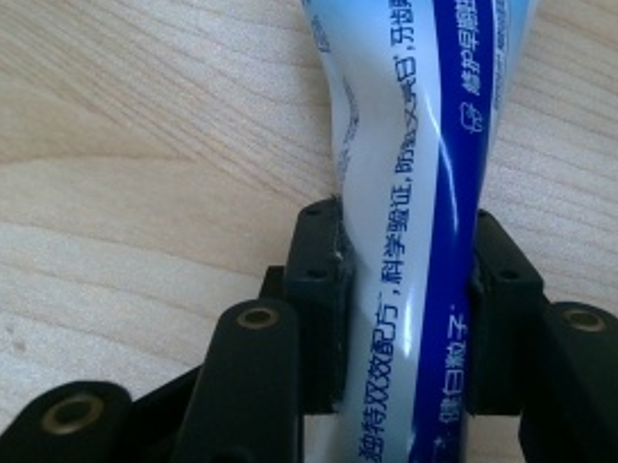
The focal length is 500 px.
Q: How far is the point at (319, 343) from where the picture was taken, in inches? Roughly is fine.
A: Roughly 3 inches.
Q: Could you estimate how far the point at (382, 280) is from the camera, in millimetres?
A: Maybe 75 millimetres.
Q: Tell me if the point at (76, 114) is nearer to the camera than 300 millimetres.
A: yep
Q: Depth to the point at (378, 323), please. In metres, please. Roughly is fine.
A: 0.07 metres or so.
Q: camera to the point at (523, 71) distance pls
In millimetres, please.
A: Around 122 millimetres.
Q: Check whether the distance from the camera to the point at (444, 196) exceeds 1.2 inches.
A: yep
